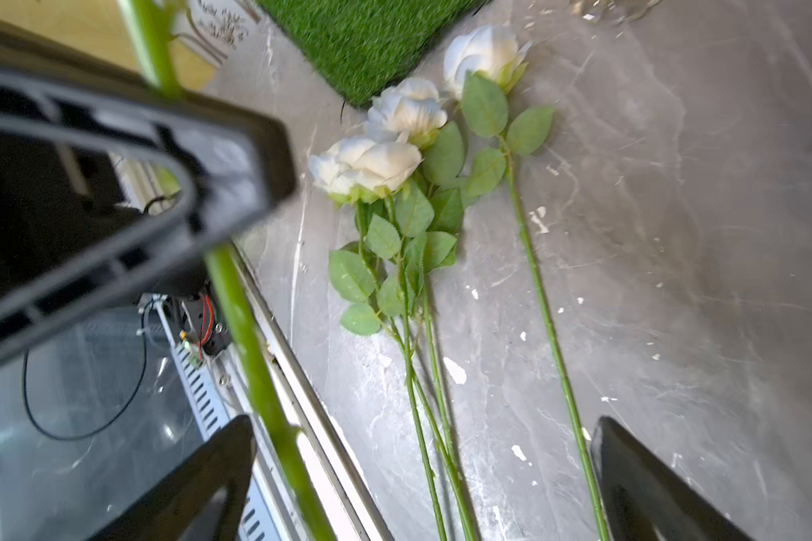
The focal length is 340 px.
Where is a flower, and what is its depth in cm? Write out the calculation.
Position in the image: (405, 108)
Endpoints: (381, 94), (445, 123)
Size in the image = √((445 - 381)² + (123 - 94)²) = 70 px
Actual size ≈ 6.9 cm
Distance from the camera = focal length × actual size / size in the image = 340 × 6.9 / 70 = 33.5 cm
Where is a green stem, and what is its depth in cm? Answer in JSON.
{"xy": [510, 158], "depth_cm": 32.1}
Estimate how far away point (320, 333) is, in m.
0.364
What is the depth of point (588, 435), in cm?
26.4
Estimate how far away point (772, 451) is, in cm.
22.7
